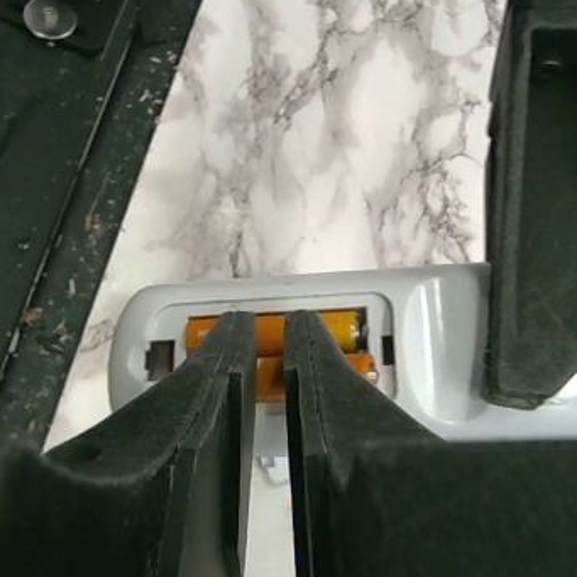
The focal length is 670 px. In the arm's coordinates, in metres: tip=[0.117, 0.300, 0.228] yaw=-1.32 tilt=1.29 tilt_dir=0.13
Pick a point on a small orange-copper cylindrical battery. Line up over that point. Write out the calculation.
Small orange-copper cylindrical battery: pixel (269, 368)
Going straight down, the gripper lands at: (267, 331)
Error right in the image ≈ 0.001 m
Error up in the image ≈ -0.008 m
Image right, in the arm's axes = (cos(yaw), sin(yaw)) = (cos(-1.32), sin(-1.32)) = (0.248, -0.969)
Image up, in the arm's axes = (-sin(yaw), cos(yaw)) = (0.969, 0.248)
Move = error right × image right + error up × image up = 0.001 × (0.248, -0.969) + (-0.008) × (0.969, 0.248) = (-0.008, -0.003) m
Goal = tip + move = (0.117, 0.300) + (-0.008, -0.003) = (0.109, 0.297) m
Distance to move = √((-0.008)² + (-0.003)²) = 0.009 m
Lined up before moving (within 0.02 m)? 0.009 < 0.02, so yes
